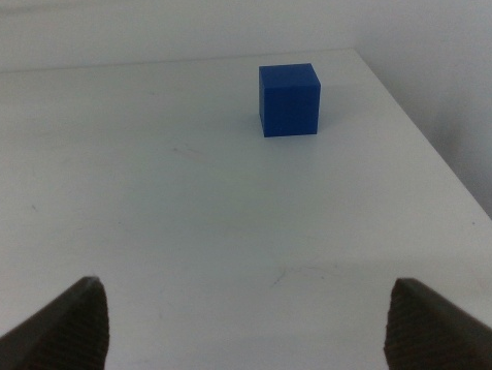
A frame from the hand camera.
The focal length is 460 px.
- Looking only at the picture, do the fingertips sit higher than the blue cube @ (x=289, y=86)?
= no
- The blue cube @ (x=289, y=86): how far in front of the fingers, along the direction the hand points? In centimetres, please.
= 32.6
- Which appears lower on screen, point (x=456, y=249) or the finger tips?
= the finger tips
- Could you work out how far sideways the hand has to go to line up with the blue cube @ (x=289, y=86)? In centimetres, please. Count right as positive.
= 5.2
